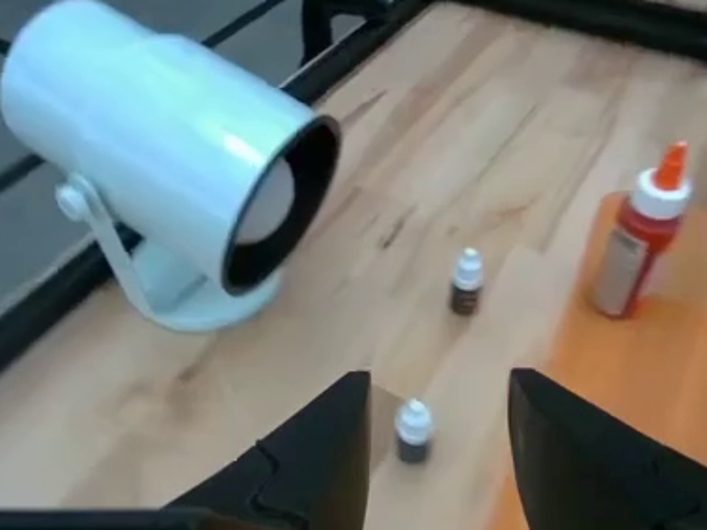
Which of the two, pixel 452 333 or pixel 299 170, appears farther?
pixel 452 333

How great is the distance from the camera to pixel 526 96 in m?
0.56

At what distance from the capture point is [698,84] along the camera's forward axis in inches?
22.22

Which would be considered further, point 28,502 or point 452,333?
point 452,333

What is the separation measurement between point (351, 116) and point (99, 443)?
0.34 m

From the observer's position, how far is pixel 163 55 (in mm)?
307

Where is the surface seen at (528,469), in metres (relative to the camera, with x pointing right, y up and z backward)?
(0.027, -0.032, -0.091)

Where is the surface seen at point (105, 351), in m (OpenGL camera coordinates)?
(-0.153, -0.054, -0.380)

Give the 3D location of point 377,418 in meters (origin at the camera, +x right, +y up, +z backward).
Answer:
(0.014, -0.087, -0.338)

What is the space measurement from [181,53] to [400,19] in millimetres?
416

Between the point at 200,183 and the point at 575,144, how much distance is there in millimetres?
347

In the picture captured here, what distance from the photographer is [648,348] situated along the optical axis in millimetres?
359

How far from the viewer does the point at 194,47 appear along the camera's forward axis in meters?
0.32

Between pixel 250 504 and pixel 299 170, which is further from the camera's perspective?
pixel 299 170

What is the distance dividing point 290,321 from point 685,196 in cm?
24.1

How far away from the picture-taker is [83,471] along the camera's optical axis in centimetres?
32.6

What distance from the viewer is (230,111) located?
0.29 m

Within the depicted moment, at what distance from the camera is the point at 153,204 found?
0.977 ft

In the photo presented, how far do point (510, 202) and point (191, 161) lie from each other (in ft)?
0.86

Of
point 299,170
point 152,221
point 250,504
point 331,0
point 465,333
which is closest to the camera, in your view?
point 250,504

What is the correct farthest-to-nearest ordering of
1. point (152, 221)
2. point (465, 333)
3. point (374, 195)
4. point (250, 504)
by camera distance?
point (374, 195) > point (465, 333) > point (152, 221) > point (250, 504)

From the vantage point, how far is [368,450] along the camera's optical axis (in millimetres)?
94
